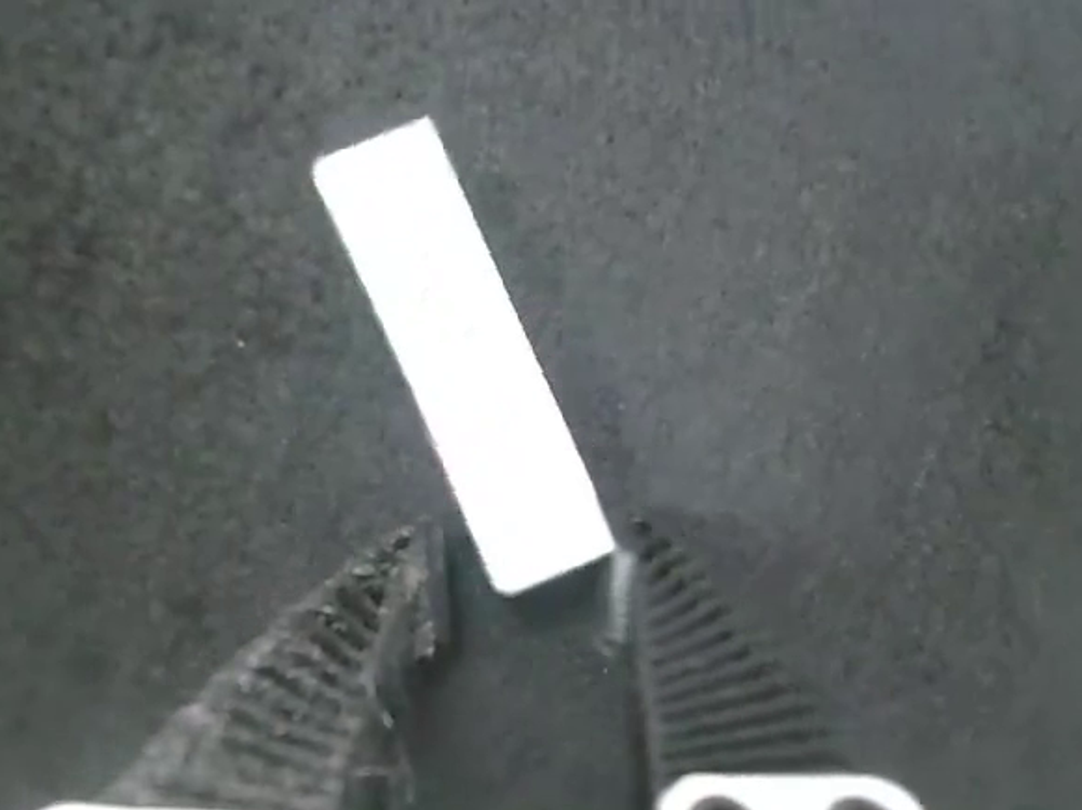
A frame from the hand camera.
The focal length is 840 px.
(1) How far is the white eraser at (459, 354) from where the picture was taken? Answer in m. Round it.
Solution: 0.14 metres
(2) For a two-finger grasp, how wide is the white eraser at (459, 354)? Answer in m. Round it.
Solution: 0.02 metres
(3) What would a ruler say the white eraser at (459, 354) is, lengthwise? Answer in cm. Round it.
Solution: 7 centimetres
